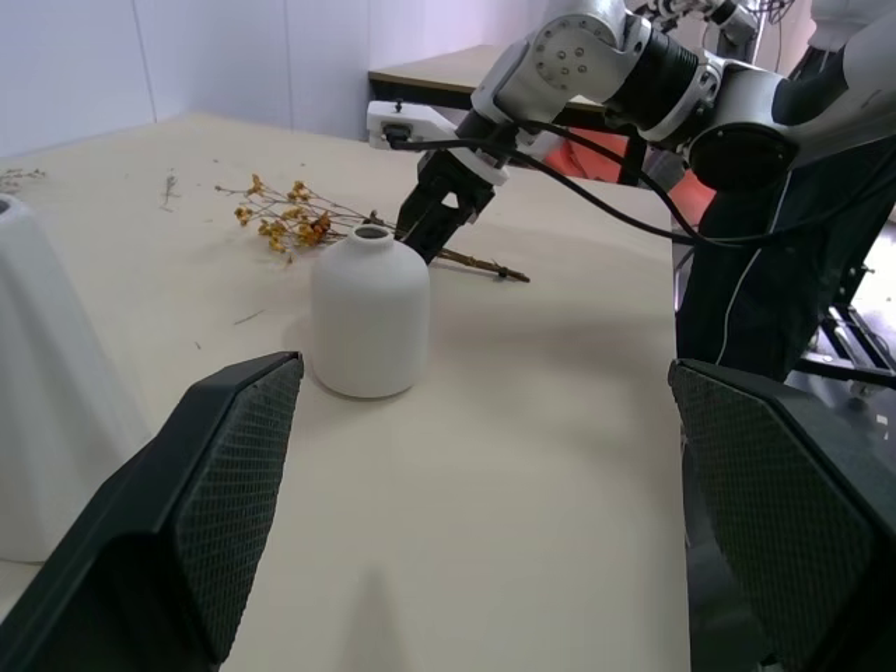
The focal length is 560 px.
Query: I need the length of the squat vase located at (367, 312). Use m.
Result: 0.102 m
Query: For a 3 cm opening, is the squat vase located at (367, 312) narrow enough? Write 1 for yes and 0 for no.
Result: 0
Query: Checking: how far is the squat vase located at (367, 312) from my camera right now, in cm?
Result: 30.7 cm
